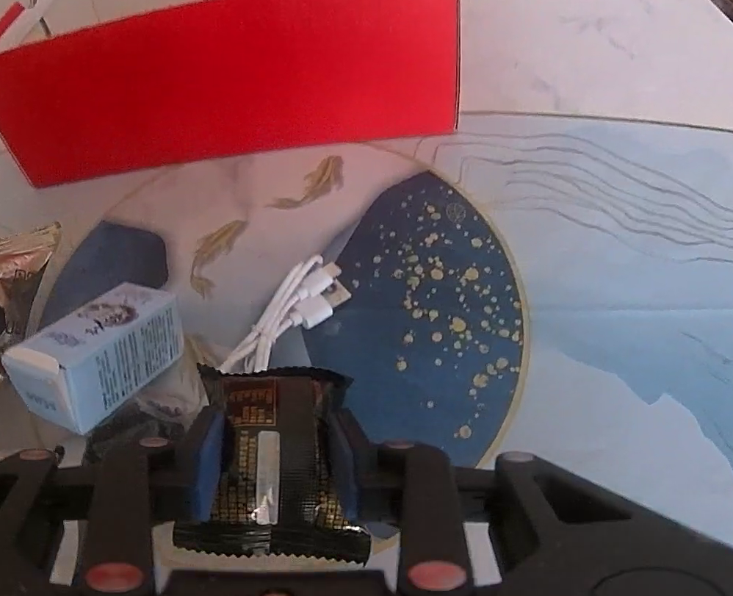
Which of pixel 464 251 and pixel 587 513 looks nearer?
pixel 587 513

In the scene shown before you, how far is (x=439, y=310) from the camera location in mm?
248

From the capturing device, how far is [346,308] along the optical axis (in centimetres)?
25.1

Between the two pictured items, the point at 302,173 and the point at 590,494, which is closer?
the point at 590,494

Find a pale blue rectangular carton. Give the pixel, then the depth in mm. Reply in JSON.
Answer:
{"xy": [103, 353], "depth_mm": 182}

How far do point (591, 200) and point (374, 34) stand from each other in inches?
5.72

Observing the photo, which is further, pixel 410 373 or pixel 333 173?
pixel 333 173

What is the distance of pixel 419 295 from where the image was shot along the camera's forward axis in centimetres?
25.4

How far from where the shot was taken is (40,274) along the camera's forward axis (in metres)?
0.218

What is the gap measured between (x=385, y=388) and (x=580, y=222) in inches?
5.47

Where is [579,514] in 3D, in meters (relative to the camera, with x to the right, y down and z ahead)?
(0.035, 0.034, 0.077)

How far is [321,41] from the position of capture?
254 millimetres

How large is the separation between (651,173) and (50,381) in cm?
32.7

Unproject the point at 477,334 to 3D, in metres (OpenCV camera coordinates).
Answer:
(0.049, 0.016, 0.240)

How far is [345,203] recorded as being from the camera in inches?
11.38

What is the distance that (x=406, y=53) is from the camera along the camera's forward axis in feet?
0.867

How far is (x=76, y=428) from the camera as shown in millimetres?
175

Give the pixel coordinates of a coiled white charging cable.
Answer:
(291, 309)

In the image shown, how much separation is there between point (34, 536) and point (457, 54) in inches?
11.01
